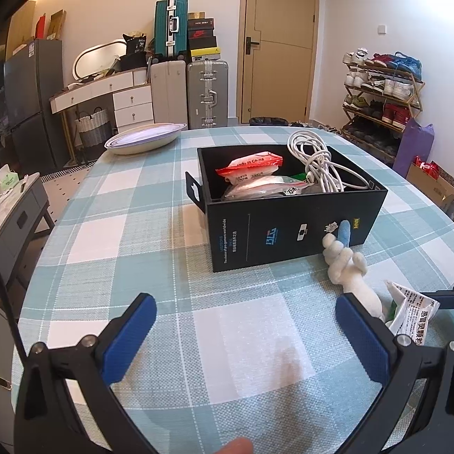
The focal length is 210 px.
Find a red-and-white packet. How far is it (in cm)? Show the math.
Pixel: (264, 163)
Opposite edges: (221, 176), (282, 158)
Size in pixels = sqrt((282 - 221)**2 + (176 - 158)**2) = 64 px
True size ~ 6.3 cm
Depth = focal length * true size / size in pixels = 210 * 6.3 / 64 = 20.7 cm
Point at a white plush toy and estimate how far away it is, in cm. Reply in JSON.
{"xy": [348, 267], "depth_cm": 16.9}
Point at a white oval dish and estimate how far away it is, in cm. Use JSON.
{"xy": [130, 145], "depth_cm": 36.8}
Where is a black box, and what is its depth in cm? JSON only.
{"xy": [272, 229], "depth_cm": 17.2}
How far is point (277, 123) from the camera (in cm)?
127.1
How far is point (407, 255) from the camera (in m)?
0.21
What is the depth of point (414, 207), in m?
0.31
